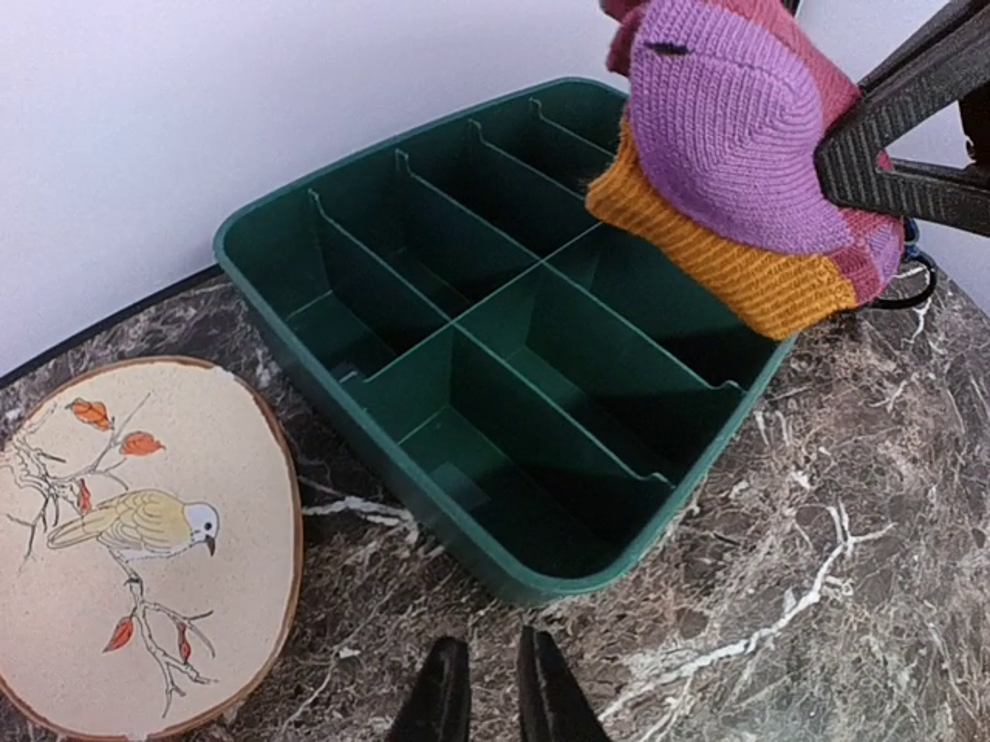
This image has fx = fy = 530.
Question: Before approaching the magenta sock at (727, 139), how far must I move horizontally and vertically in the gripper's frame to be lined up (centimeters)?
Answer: right 4.6 centimeters, up 8.9 centimeters

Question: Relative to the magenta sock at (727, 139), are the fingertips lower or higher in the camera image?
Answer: lower

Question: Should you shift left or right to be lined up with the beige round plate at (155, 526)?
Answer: left

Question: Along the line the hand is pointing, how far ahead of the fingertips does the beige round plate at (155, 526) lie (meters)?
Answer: approx. 0.106 meters

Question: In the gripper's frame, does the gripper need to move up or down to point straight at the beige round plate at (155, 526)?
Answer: down

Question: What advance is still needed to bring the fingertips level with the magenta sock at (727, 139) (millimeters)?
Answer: approx. 40 millimeters

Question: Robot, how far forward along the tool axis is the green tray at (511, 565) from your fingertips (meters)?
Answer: approx. 0.055 meters

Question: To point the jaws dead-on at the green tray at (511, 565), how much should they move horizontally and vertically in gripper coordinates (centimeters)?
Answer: right 0.7 centimeters, down 3.1 centimeters

